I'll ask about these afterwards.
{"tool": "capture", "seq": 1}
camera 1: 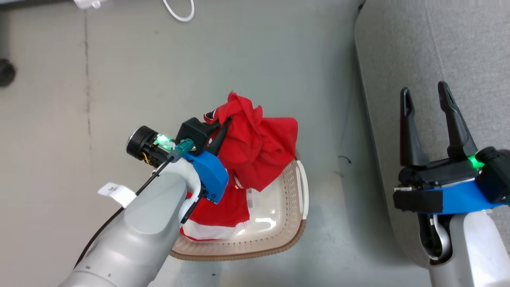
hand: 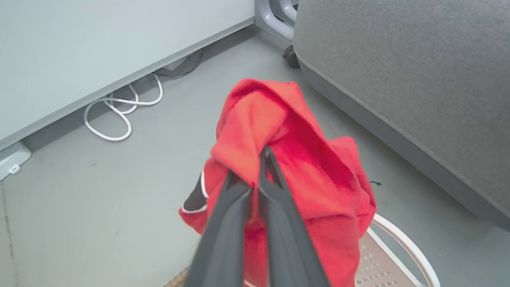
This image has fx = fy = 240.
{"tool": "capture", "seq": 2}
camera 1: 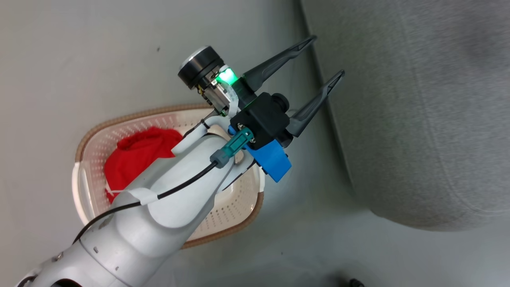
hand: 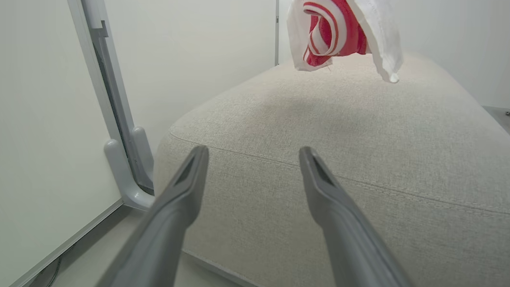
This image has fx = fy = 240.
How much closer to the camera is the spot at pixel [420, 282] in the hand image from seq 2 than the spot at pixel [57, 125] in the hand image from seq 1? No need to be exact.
33 cm.
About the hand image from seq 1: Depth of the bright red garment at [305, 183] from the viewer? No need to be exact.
10 cm.
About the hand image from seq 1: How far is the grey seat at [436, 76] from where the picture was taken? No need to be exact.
29 cm.
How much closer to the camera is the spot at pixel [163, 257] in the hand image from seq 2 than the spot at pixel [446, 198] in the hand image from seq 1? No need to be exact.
37 cm.
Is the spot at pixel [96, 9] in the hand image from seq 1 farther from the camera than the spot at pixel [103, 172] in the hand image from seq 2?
No.
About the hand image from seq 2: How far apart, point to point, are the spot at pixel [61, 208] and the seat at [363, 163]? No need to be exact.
59 cm.
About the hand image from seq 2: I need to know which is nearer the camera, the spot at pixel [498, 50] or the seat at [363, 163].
The seat at [363, 163].
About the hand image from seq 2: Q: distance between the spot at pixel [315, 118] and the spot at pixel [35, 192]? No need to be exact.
54 cm.
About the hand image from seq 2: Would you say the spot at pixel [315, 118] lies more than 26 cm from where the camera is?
Yes.
